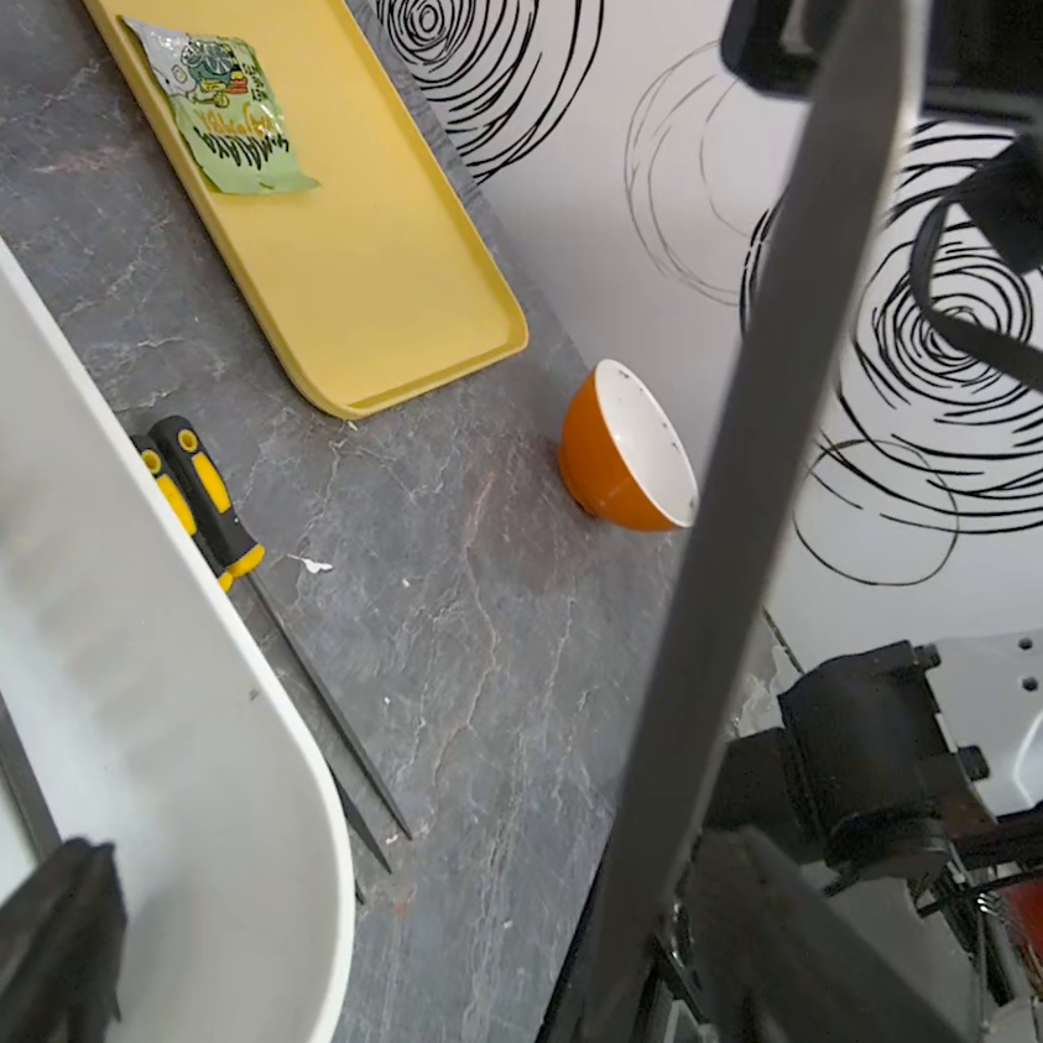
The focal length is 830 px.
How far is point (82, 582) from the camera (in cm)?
23.2
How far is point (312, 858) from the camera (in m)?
0.22
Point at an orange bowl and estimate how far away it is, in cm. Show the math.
Pixel: (625, 465)
Edge pixels: (581, 386), (659, 530)
Size in the image = √((659 − 581)² + (530 − 386)²) = 164 px
Physical size ≈ 10.0 cm
Depth = focal length × physical size ÷ size in the image = 830 × 10.0 ÷ 164 = 50.6 cm
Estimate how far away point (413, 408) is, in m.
0.46
